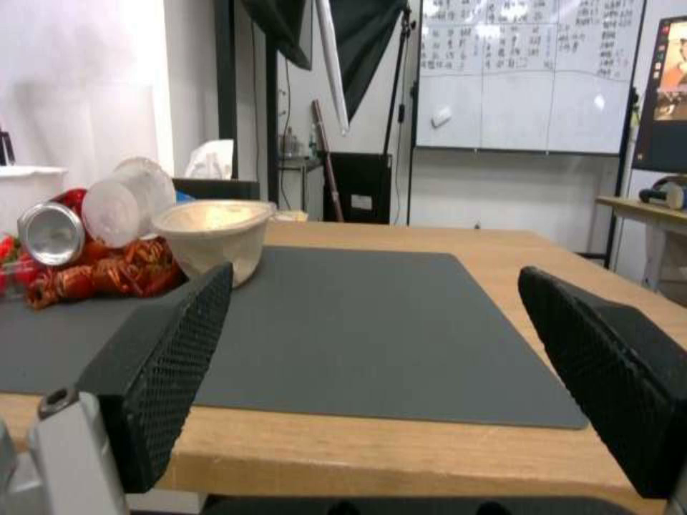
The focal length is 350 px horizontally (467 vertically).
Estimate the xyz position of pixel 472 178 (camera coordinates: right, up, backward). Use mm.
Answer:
(1066, 520, -2927)

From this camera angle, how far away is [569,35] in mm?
2374

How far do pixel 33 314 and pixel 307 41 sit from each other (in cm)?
129.8

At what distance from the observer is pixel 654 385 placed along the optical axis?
0.236 ft

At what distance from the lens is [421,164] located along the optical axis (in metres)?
2.93

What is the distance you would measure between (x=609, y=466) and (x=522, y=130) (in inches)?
105.45

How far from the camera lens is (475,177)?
2.92 metres

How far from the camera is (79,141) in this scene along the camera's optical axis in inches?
33.84

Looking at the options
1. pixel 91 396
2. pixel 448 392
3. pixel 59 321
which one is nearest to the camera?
pixel 91 396

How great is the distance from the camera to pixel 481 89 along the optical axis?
8.131 ft

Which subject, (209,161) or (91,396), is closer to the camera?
(91,396)

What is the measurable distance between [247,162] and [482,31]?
1979mm

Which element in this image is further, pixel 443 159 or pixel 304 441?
pixel 443 159

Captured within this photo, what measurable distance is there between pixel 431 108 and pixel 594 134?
1.18 meters

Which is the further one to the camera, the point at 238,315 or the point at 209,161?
the point at 209,161

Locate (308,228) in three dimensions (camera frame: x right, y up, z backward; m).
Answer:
(-0.085, 0.056, -0.813)

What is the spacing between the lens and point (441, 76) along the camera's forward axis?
8.142 ft

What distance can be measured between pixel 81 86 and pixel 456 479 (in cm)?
103.0

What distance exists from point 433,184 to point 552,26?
1143 millimetres

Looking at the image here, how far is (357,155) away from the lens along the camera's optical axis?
9.327 feet

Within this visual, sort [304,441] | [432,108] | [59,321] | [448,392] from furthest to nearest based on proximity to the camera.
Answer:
1. [432,108]
2. [59,321]
3. [448,392]
4. [304,441]

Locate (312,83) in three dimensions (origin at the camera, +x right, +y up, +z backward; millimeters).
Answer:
(-262, 1061, -2777)

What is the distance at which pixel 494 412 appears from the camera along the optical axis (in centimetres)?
25.6
